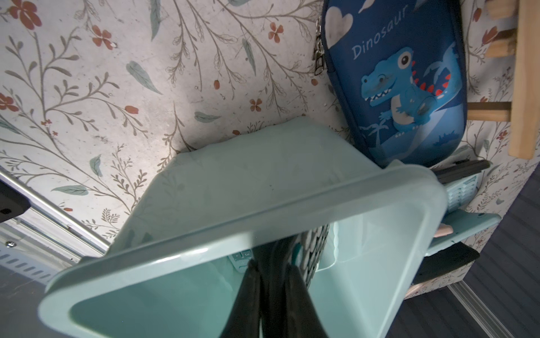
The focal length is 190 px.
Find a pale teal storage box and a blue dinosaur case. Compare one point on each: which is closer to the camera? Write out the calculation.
Pale teal storage box: at (117, 288), depth: about 8.7 cm
Blue dinosaur case: at (392, 44), depth: about 15.6 cm
Compare the depths: 8.7 < 15.6
Answer: pale teal storage box
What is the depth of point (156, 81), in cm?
17.3
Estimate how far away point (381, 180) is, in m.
0.084
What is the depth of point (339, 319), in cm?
26.8
